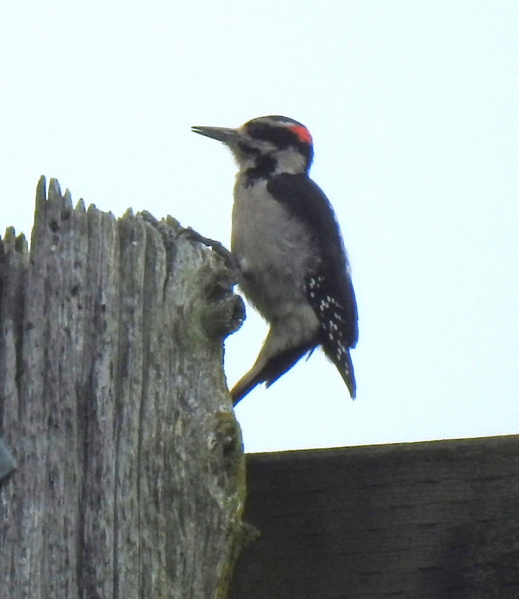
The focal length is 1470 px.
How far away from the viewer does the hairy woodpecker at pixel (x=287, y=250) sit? Roughly 80.4 cm.
